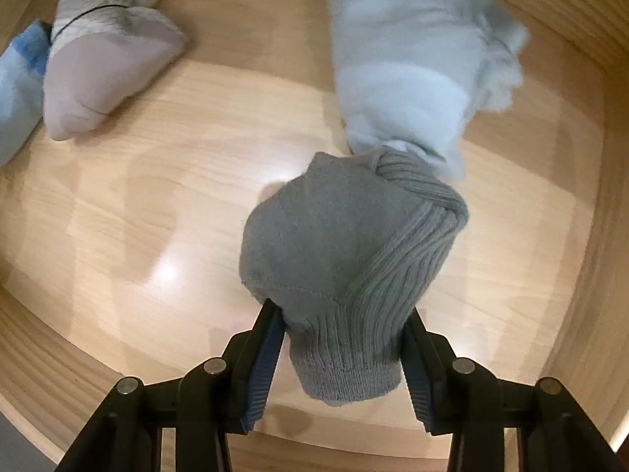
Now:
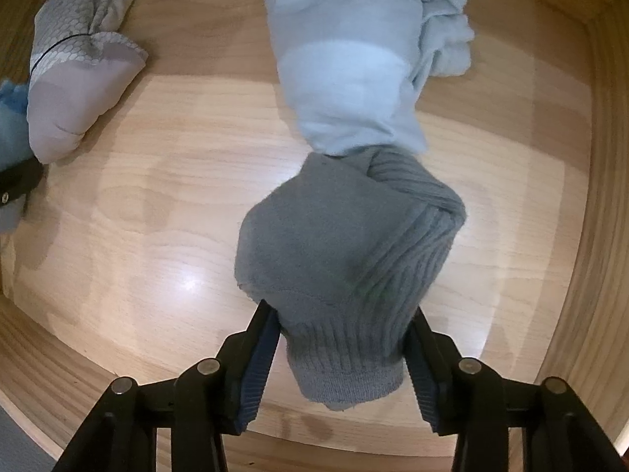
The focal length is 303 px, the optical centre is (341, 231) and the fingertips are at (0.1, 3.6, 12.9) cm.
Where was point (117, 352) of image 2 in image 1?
[118, 348]
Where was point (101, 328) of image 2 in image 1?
[102, 322]
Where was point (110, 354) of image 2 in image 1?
[110, 350]
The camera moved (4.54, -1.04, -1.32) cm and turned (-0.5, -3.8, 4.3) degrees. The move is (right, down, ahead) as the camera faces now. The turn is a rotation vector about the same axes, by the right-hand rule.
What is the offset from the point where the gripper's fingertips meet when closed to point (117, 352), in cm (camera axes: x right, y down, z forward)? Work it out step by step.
Match in image 1: (118, 348)
Lens distortion: too large to triangulate
Depth by eye ≈ 13.7 cm
Right of the camera ≈ -13.7 cm
Down from the camera ≈ 7.4 cm
Offset = (right, down, depth) − fingertips = (-13.7, 7.4, 13.7) − (0.1, 3.6, 12.9) = (-13.8, 3.8, 0.8) cm
Would closing now pinch that exact spot? no
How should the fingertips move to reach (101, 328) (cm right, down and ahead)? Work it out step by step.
Match in image 1: (102, 322)
Lens distortion: too large to triangulate
Depth by eye ≈ 13.5 cm
Right of the camera ≈ -14.7 cm
Down from the camera ≈ 6.0 cm
Offset = (right, down, depth) − fingertips = (-14.7, 6.0, 13.5) − (0.1, 3.6, 12.9) = (-14.8, 2.4, 0.6) cm
Would closing now pinch that exact spot? no
